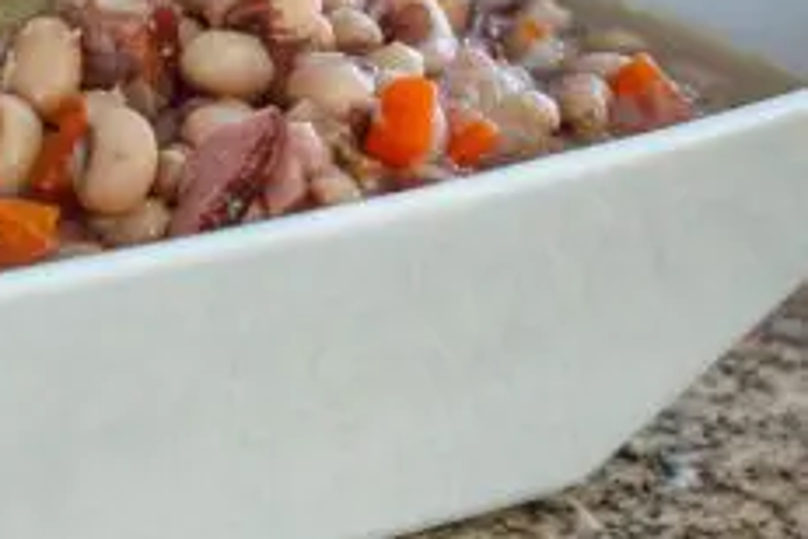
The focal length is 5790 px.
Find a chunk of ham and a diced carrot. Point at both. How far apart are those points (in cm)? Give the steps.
Chunk of ham: at (246, 173), depth ≈ 67.5 cm
Diced carrot: at (8, 229), depth ≈ 67.4 cm
Difference in the image plane ≈ 2.8 cm
Depth difference = 67.5 − 67.4 = 0.1 cm
Distance = √(difference in the image plane² + depth difference²) = √(2.8² + 0.1²) = 2.8 cm
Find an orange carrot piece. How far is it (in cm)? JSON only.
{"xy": [404, 124], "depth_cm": 68.8}
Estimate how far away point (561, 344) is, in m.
0.689
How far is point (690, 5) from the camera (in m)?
0.759
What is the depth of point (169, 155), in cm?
68.4
